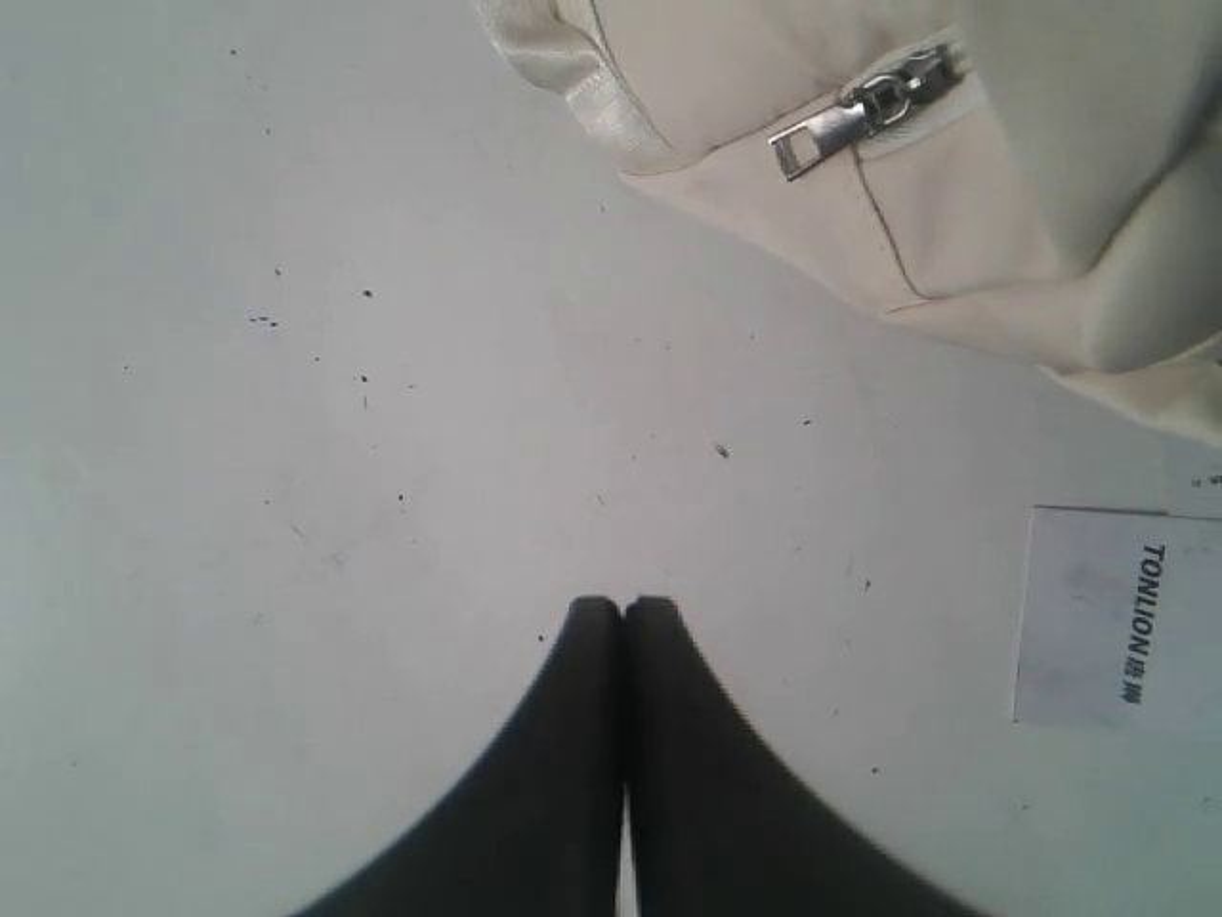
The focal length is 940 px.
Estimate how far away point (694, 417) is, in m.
0.288
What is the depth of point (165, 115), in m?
0.291
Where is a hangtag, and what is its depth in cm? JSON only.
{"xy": [1117, 616], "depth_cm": 28.2}
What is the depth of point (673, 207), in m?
0.277
